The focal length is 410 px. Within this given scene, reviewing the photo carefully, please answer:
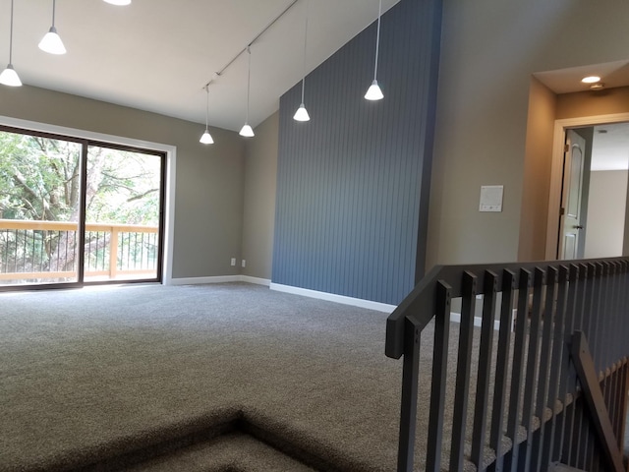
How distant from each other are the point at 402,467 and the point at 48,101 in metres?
5.37

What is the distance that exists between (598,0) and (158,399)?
451cm

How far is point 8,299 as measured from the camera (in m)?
4.34

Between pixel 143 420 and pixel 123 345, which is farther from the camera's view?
pixel 123 345

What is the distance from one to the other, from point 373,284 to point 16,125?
4341mm

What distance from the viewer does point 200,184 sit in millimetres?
6086

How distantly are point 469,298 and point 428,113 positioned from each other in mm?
3460

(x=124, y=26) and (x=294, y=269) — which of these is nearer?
(x=124, y=26)

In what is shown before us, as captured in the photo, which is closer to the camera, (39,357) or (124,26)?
(39,357)

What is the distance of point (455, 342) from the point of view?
11.9ft

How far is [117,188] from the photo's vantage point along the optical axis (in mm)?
5648

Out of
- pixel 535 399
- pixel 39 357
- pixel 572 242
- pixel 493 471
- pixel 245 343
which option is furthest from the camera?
pixel 572 242

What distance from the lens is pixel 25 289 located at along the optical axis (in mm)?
4883

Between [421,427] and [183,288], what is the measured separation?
4330 mm

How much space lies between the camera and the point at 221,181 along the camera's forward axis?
632cm

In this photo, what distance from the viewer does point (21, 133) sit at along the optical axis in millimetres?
4707

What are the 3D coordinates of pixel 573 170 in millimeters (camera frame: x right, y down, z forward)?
(2990, -755, 4785)

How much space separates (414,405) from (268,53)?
4.67 meters

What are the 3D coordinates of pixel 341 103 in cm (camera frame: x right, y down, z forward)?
(33, -162, 509)

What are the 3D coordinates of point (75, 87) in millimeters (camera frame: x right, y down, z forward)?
(-2759, -1716, 4777)

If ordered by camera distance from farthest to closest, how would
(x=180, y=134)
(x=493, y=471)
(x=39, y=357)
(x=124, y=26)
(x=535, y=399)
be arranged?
(x=180, y=134)
(x=124, y=26)
(x=39, y=357)
(x=535, y=399)
(x=493, y=471)

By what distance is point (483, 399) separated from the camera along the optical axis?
1.45m

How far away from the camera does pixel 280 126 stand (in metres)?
5.85
